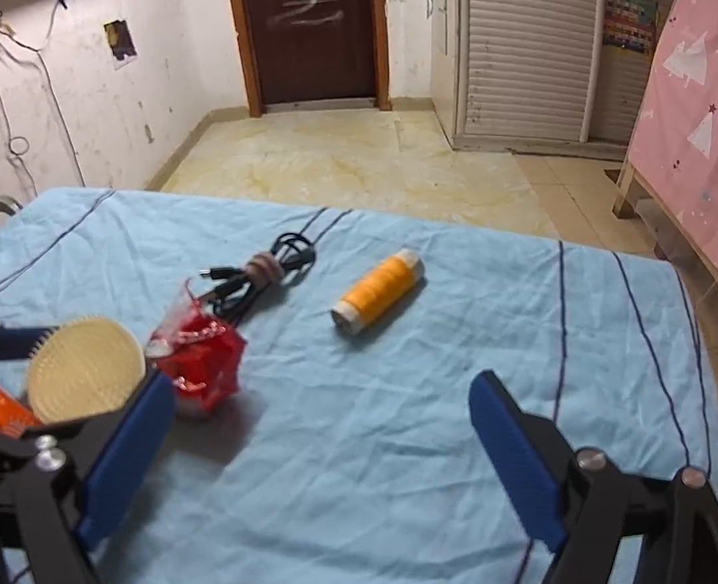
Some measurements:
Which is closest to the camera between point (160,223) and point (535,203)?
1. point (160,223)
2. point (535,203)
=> 1
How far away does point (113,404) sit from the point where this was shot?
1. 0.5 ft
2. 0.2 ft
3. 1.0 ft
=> 1
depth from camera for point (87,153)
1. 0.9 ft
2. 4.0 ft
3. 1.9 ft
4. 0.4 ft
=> 2
